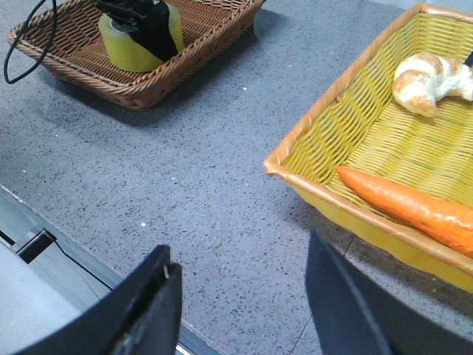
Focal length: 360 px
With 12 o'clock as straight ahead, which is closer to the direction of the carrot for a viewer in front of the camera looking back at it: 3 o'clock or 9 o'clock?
9 o'clock
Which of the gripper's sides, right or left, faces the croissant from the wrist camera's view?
right
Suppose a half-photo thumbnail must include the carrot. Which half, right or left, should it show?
right
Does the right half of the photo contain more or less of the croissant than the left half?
more
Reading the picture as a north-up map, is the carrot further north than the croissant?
no
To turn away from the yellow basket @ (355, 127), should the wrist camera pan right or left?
left
